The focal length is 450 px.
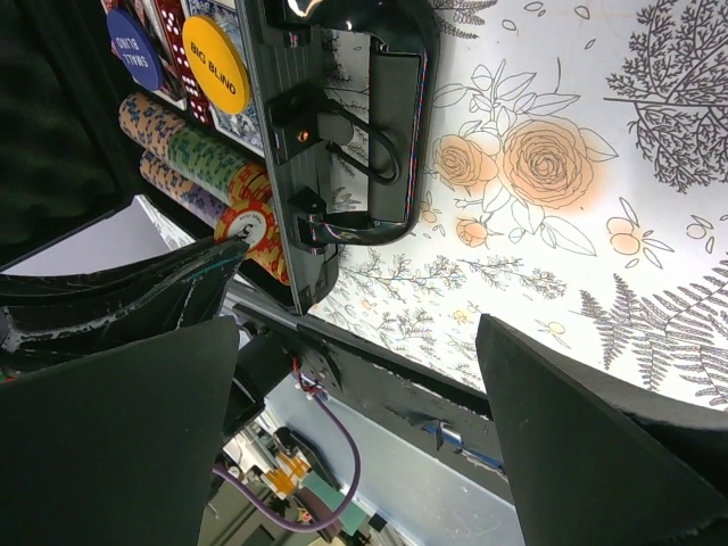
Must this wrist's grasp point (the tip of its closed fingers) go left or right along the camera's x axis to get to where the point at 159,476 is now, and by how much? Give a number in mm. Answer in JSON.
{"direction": "left", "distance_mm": 39}

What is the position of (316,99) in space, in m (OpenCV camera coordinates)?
(-0.022, -0.084, 0.212)

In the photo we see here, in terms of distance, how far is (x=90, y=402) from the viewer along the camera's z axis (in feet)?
0.230

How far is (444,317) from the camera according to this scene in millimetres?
292

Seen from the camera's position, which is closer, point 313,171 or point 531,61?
point 531,61

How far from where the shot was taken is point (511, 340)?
11.7 centimetres

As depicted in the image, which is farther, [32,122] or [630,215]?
[32,122]

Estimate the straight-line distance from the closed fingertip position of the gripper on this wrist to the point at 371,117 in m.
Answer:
0.097

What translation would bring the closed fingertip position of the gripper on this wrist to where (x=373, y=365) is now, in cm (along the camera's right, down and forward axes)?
(1.3, 6.7, 26.5)

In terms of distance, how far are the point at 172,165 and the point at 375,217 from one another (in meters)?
0.175

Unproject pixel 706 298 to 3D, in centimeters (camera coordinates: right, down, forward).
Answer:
(12.9, 0.9, 16.5)

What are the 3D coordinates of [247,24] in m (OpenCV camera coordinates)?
(-0.044, -0.095, 0.168)

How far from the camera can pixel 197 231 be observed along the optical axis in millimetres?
379

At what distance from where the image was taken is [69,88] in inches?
13.01

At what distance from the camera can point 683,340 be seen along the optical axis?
182 mm

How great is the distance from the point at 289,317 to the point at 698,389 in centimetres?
38.4

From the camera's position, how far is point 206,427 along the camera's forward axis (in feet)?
0.387

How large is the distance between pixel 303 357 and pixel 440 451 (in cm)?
18.7

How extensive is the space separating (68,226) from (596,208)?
16.17 inches

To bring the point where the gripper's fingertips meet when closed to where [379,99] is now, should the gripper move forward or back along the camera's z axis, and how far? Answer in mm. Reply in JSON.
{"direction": "forward", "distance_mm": 35}

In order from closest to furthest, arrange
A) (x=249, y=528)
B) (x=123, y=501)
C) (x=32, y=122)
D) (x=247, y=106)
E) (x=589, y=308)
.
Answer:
(x=123, y=501), (x=589, y=308), (x=247, y=106), (x=32, y=122), (x=249, y=528)

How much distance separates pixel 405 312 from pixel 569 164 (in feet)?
0.571

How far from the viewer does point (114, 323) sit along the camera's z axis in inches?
8.22

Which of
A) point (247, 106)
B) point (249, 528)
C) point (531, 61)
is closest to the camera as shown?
point (531, 61)

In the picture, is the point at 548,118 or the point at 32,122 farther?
the point at 32,122

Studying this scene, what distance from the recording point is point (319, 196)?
247 mm
